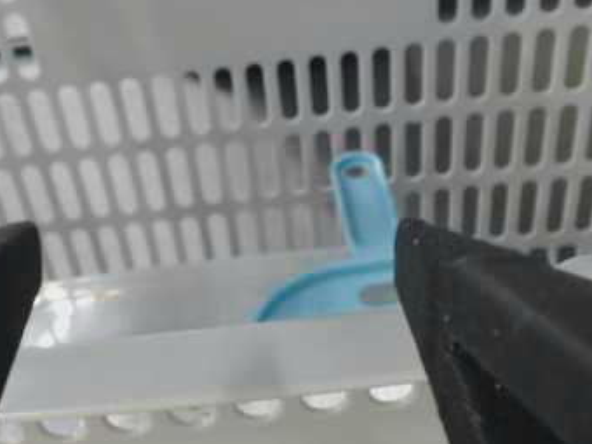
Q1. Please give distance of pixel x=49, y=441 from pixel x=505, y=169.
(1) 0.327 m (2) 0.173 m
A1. (1)

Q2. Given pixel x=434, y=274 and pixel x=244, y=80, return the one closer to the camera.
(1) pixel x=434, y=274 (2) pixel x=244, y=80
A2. (1)

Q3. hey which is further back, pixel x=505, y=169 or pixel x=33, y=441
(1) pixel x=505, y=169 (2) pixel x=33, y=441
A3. (1)

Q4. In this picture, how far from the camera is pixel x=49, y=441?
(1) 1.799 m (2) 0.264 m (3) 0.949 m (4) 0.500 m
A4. (2)

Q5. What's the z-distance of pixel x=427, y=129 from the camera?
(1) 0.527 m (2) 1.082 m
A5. (1)

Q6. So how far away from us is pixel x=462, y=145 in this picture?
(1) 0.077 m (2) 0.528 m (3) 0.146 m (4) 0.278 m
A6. (2)

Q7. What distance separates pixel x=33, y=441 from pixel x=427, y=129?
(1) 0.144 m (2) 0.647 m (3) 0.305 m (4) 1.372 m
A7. (3)

